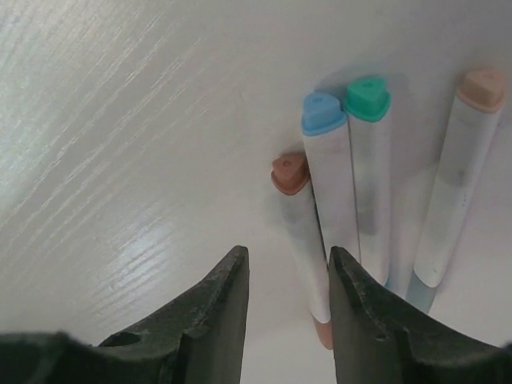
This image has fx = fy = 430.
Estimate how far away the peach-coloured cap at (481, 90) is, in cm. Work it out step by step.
Actual size ≈ 1.2 cm
Opposite edges: (457, 88), (504, 92)
Size in the image = √((504 − 457)² + (92 − 88)²) = 47 px
Depth = focal length × actual size / size in the image = 430 × 1.2 / 47 = 11.0 cm
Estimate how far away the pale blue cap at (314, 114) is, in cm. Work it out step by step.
Actual size ≈ 1.1 cm
Opposite edges: (301, 122), (339, 102)
Size in the image = √((339 − 301)² + (122 − 102)²) = 43 px
Depth = focal length × actual size / size in the image = 430 × 1.1 / 43 = 11.0 cm
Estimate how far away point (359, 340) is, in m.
0.09
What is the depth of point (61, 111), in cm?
12.2
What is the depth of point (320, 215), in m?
0.15
